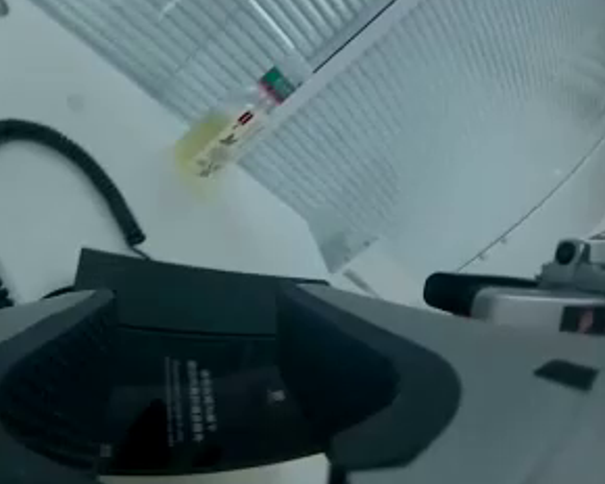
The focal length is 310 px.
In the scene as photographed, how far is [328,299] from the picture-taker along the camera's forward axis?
0.292 feet

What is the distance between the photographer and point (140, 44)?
0.358 meters

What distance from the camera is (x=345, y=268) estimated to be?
0.918 metres

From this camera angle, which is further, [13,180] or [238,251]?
[238,251]

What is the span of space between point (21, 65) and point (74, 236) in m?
0.193

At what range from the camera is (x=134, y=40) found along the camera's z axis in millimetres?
349

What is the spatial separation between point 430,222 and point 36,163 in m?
0.965

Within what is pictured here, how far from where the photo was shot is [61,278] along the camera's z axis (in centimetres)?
16.5

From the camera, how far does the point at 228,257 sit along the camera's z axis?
369 mm

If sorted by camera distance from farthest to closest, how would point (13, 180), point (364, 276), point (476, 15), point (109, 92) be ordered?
point (364, 276) > point (476, 15) > point (109, 92) > point (13, 180)

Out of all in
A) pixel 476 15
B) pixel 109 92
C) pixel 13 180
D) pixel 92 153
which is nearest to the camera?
pixel 13 180

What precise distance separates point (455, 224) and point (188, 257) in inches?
36.84

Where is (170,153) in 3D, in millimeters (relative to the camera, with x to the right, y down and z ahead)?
(-167, -110, 369)

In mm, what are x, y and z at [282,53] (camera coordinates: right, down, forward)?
(-17, -305, 462)

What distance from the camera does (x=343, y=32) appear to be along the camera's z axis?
0.469 metres

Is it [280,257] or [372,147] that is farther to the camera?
[372,147]

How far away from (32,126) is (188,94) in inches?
12.73

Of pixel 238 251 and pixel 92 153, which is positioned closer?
pixel 92 153

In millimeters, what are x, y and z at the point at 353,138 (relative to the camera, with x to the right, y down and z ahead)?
(111, -203, 640)

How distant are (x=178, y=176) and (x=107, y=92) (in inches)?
5.55

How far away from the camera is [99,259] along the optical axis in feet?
0.541

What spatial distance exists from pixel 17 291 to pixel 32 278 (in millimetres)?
13

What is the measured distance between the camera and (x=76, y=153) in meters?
0.206
